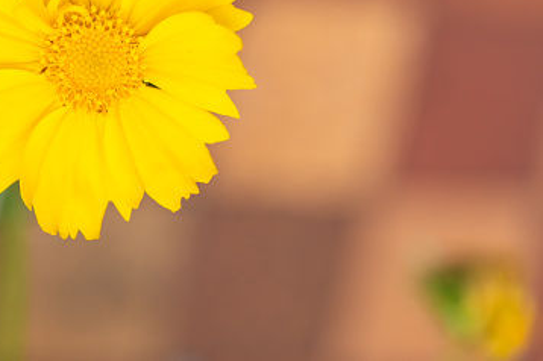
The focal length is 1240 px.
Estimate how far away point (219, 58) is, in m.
0.17
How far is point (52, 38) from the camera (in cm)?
17.7
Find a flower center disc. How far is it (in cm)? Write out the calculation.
Position in the image: (91, 58)
Endpoints: (70, 5), (109, 105)
Apparent span = sqrt((109 - 70)^2 + (105 - 5)^2) = 107 px
Physical span: about 1.6 cm
Depth = focal length * physical span / apparent span = 1240 * 1.6 / 107 = 18.5 cm
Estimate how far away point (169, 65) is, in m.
0.18
